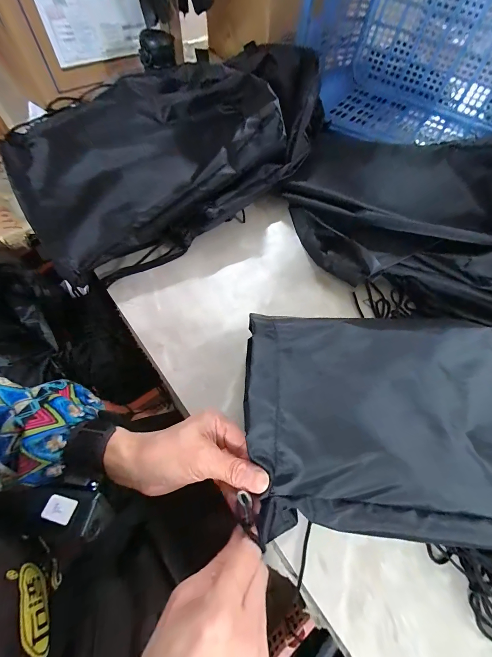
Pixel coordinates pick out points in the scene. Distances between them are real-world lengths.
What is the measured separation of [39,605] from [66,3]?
80.7cm

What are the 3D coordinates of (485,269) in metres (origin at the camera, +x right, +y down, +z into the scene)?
(0.328, -0.080, 0.373)

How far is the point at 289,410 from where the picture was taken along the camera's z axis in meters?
0.234

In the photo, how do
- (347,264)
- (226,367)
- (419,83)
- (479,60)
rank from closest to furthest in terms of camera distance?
(226,367)
(347,264)
(479,60)
(419,83)

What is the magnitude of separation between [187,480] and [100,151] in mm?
510

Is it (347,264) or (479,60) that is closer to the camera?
(347,264)

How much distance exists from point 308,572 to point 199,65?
2.543 feet

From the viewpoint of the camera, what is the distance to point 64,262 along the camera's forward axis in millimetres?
403

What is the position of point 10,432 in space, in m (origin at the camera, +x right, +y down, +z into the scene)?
(-0.202, 0.089, 0.252)

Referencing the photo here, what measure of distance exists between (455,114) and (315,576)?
1023mm

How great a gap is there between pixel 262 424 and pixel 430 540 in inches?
6.57

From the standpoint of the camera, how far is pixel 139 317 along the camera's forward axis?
411 millimetres

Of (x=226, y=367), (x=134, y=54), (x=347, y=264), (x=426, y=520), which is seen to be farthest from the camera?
(x=134, y=54)

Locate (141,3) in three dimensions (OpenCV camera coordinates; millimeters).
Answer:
(-190, -595, 525)

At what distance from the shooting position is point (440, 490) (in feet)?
0.744

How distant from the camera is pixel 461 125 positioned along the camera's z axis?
0.717m

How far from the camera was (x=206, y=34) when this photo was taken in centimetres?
80.4

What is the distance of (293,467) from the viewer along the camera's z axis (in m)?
0.225

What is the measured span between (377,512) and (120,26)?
32.91 inches

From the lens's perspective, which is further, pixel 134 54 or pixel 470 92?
pixel 470 92

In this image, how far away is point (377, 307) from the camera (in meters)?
0.441

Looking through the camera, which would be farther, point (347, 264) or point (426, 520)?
point (347, 264)

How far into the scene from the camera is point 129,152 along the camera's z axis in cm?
48.1
